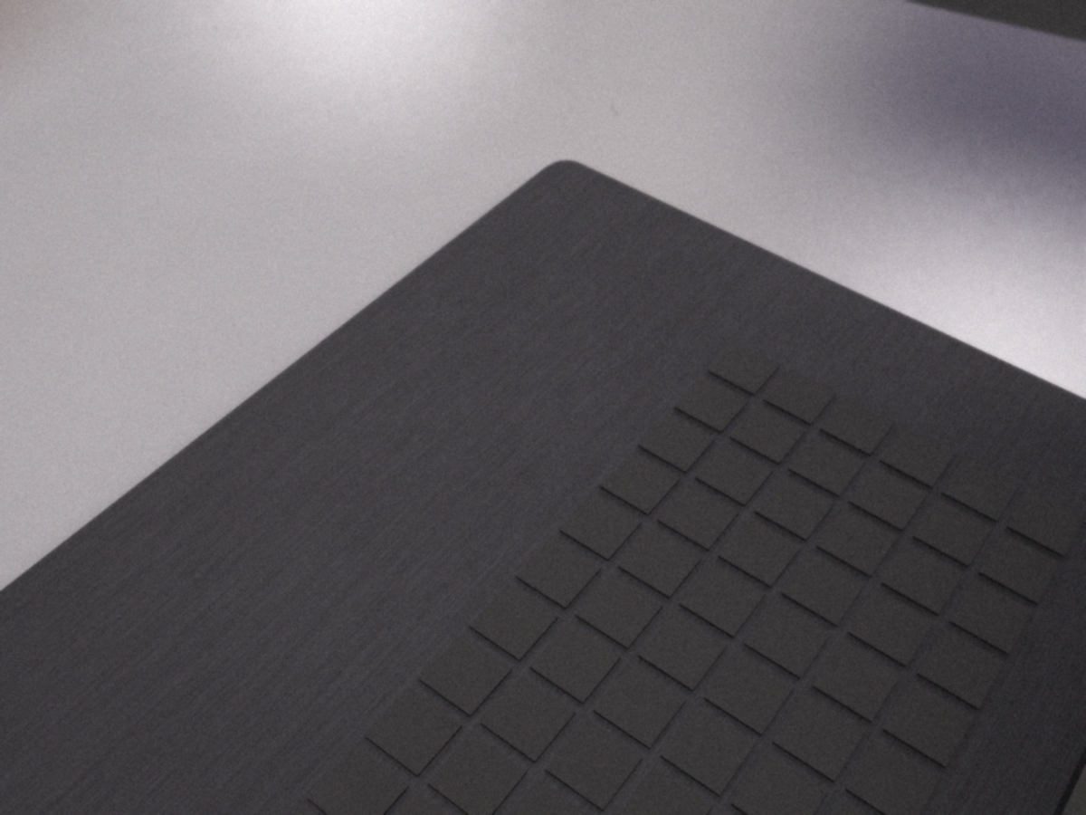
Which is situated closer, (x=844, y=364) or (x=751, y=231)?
(x=844, y=364)

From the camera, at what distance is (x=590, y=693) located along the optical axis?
0.960 ft

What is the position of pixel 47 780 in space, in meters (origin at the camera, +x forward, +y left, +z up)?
(0.274, 0.111, -0.084)

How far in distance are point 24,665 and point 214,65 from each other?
28.5 cm

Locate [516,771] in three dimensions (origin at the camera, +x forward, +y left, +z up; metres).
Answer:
(0.278, 0.006, -0.083)

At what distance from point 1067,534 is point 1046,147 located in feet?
0.677

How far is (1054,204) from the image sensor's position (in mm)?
451

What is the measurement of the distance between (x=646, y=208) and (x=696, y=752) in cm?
20.3

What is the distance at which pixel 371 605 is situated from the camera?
12.15 inches

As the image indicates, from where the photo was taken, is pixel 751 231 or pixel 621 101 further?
pixel 621 101

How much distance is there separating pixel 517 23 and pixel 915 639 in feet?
1.085

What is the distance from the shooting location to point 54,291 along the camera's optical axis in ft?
1.317

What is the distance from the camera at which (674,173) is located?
0.456m

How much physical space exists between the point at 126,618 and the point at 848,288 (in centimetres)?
24.1

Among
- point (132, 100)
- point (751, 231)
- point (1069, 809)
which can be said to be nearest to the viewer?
point (1069, 809)

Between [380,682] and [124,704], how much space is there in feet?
0.196

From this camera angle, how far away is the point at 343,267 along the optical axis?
414mm

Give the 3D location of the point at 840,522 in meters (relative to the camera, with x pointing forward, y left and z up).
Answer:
(0.330, -0.080, -0.031)

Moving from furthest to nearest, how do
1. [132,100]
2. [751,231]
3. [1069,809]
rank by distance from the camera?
[132,100] > [751,231] > [1069,809]

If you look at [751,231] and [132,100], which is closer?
[751,231]

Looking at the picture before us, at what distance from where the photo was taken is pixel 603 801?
0.899 ft

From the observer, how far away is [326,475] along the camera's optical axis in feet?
1.105

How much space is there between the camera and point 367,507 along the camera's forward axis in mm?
330
